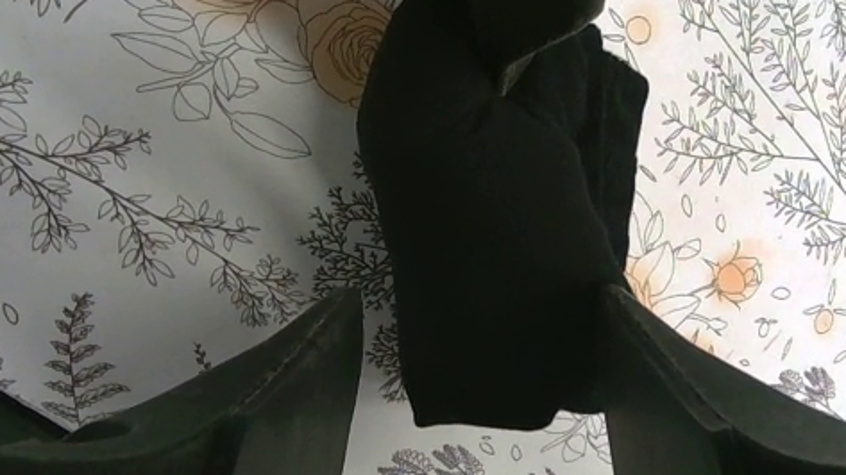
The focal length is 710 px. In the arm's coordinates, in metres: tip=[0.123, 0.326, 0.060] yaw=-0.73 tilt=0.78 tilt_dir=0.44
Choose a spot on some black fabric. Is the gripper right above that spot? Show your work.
Black fabric: at (503, 193)
Spot straight below the gripper: (478, 305)
Error right in the image ≈ 0.003 m
Error up in the image ≈ 0.025 m
Image right, in the arm's axes = (cos(yaw), sin(yaw)) = (cos(-0.73), sin(-0.73)) = (0.745, -0.667)
Image up, in the arm's axes = (-sin(yaw), cos(yaw)) = (0.667, 0.745)
Move = error right * image right + error up * image up = 0.003 * (0.745, -0.667) + 0.025 * (0.667, 0.745) = (0.019, 0.017) m
Target = tip + move = (0.123, 0.326) + (0.019, 0.017) = (0.142, 0.343) m
Length of the move = sqrt(0.019^2 + 0.017^2) = 0.025 m
Lined up (within 0.02 m)? 0.025 >= 0.02, so no
